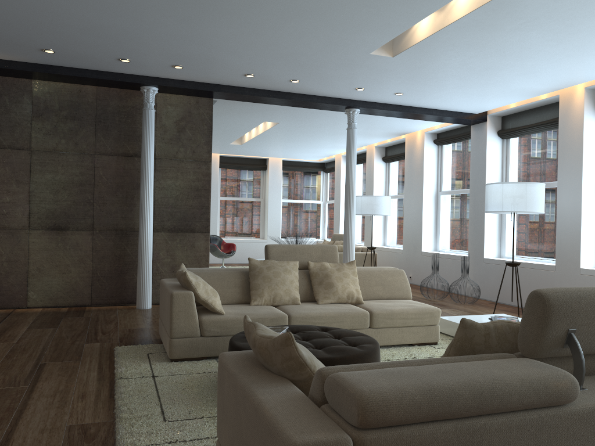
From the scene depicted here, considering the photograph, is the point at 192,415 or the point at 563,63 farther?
the point at 563,63

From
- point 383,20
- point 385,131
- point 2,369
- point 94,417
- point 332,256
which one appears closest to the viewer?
point 94,417

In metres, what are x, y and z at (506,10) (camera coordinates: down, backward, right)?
(-1.79, -4.33, 1.75)

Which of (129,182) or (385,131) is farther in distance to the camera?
(385,131)

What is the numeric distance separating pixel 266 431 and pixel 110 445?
59.2 inches

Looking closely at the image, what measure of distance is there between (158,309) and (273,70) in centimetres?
337

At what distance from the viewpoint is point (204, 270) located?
16.3ft

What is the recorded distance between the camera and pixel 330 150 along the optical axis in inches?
505

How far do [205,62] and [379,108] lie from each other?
2872 mm

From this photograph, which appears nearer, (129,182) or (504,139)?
(129,182)

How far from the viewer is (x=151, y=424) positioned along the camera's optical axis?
9.40 ft

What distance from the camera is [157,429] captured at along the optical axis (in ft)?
9.23

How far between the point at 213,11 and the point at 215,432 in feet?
11.3

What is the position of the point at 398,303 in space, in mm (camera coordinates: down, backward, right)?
(798, -5112, 1000)

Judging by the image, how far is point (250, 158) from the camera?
14.7 m

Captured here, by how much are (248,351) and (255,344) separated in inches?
12.8

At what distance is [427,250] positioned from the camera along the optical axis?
10.1 meters

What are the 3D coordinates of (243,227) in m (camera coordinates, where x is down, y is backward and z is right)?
(0.14, -14.73, -1.55)

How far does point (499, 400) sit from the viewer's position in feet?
5.11

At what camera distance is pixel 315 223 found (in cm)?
1547

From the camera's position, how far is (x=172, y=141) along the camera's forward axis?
7.11 meters

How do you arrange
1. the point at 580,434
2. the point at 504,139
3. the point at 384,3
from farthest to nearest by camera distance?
the point at 504,139 > the point at 384,3 > the point at 580,434

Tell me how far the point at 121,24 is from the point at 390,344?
12.9ft
